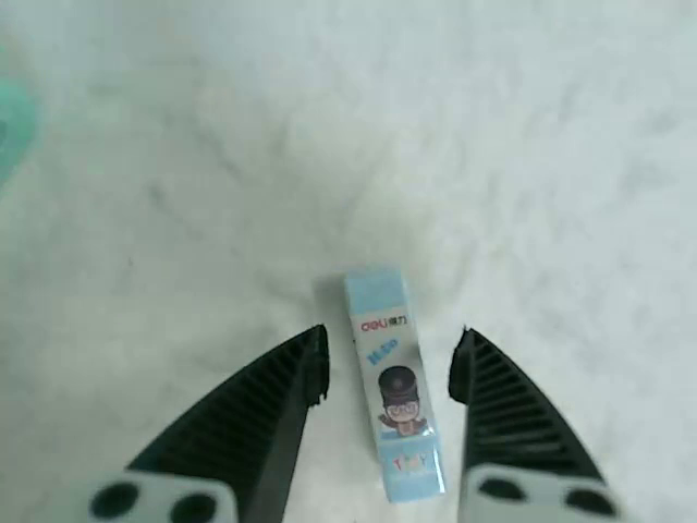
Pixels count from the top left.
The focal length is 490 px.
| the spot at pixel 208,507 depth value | 7.0 cm |
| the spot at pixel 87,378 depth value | 14.4 cm |
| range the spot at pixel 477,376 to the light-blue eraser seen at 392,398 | 3.2 cm |
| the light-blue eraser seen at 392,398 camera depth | 13.4 cm |
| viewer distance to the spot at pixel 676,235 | 14.4 cm |
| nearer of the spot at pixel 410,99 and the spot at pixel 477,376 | The spot at pixel 477,376 |
